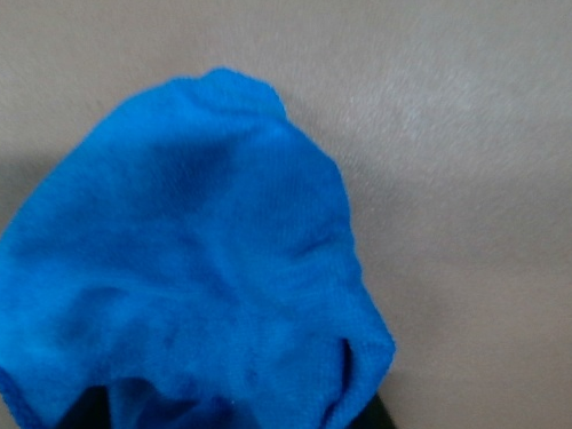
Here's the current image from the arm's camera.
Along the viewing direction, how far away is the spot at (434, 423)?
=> 15.3 cm.
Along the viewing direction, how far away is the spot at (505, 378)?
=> 15.2 cm.
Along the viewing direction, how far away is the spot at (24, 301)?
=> 12.3 cm.
